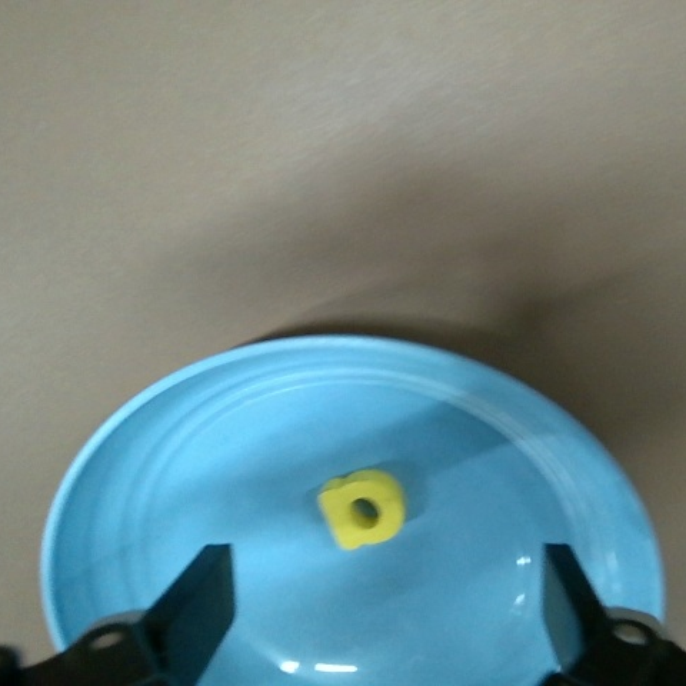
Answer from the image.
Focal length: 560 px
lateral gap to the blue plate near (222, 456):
Left 5.5 centimetres
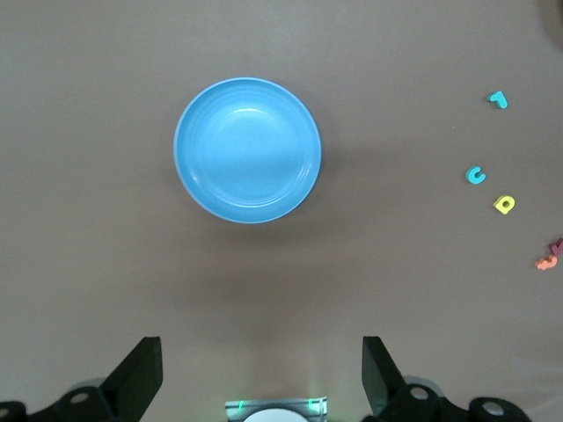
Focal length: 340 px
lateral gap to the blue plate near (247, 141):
Left 4.1 centimetres
